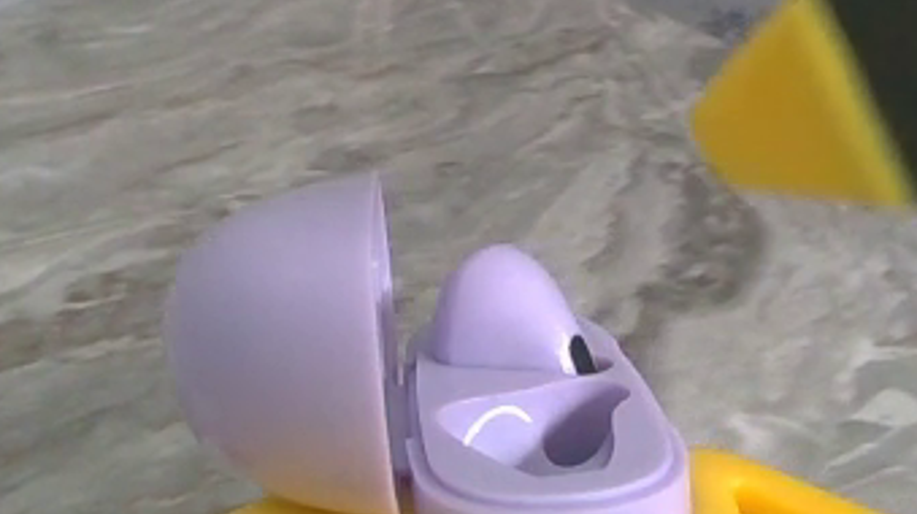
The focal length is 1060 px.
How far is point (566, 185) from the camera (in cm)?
54.4
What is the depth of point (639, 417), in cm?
7.7
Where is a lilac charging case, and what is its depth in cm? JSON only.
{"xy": [518, 431], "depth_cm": 7.8}
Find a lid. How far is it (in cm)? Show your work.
Position in the image: (285, 363)
Endpoints: (269, 201), (295, 500)
Size in pixels = sqrt((295 - 269)^2 + (500 - 201)^2) = 300 px
Physical size ≈ 2.1 cm
Depth = focal length * physical size / size in pixels = 1060 * 2.1 / 300 = 7.4 cm
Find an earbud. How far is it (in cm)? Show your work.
Position in the image: (501, 320)
Endpoints: (436, 303), (571, 313)
Size in pixels = sqrt((571 - 436)^2 + (313 - 303)^2) = 135 px
Physical size ≈ 1.1 cm
Depth = focal length * physical size / size in pixels = 1060 * 1.1 / 135 = 8.6 cm
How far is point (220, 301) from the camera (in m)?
0.07
